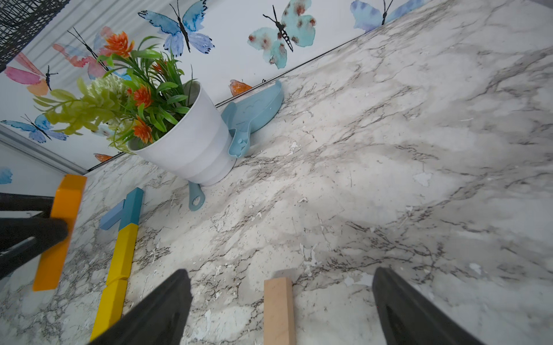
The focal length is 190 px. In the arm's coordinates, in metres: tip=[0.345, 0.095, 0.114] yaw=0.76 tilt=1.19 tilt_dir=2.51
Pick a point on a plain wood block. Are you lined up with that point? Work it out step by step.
Plain wood block: at (279, 326)
Spot straight below the gripper: (328, 309)
Error right in the image ≈ -0.041 m
Error up in the image ≈ -0.012 m
Image right, in the arm's axes = (cos(yaw), sin(yaw)) = (cos(0.76), sin(0.76)) = (0.725, 0.689)
Image up, in the arm's axes = (-sin(yaw), cos(yaw)) = (-0.689, 0.725)
Move = error right × image right + error up × image up = -0.041 × (0.725, 0.689) + (-0.012) × (-0.689, 0.725) = (-0.021, -0.037) m
Goal = tip + move = (0.345, 0.095) + (-0.021, -0.037) = (0.324, 0.058) m
Length of the move = √((-0.021)² + (-0.037)²) = 0.043 m
Lined up (within 0.02 m)? 0.043 ≥ 0.02, so no
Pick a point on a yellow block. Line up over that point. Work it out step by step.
Yellow block: at (121, 261)
Spot straight below the gripper: (328, 309)
Error right in the image ≈ -0.309 m
Error up in the image ≈ 0.067 m
Image right, in the arm's axes = (cos(yaw), sin(yaw)) = (cos(0.76), sin(0.76)) = (0.725, 0.689)
Image up, in the arm's axes = (-sin(yaw), cos(yaw)) = (-0.689, 0.725)
Move = error right × image right + error up × image up = -0.309 × (0.725, 0.689) + 0.067 × (-0.689, 0.725) = (-0.270, -0.164) m
Goal = tip + move = (0.345, 0.095) + (-0.270, -0.164) = (0.075, -0.069) m
Length of the move = √((-0.270)² + (-0.164)²) = 0.316 m
Lined up before the move (within 0.02 m)? 0.316 ≥ 0.02, so no
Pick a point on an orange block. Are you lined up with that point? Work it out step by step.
Orange block: at (70, 192)
Spot straight below the gripper: (328, 309)
Error right in the image ≈ -0.145 m
Error up in the image ≈ 0.056 m
Image right, in the arm's axes = (cos(yaw), sin(yaw)) = (cos(0.76), sin(0.76)) = (0.725, 0.689)
Image up, in the arm's axes = (-sin(yaw), cos(yaw)) = (-0.689, 0.725)
Move = error right × image right + error up × image up = -0.145 × (0.725, 0.689) + 0.056 × (-0.689, 0.725) = (-0.144, -0.059) m
Goal = tip + move = (0.345, 0.095) + (-0.144, -0.059) = (0.201, 0.036) m
Length of the move = √((-0.144)² + (-0.059)²) = 0.156 m
Lined up (within 0.02 m)? 0.156 ≥ 0.02, so no
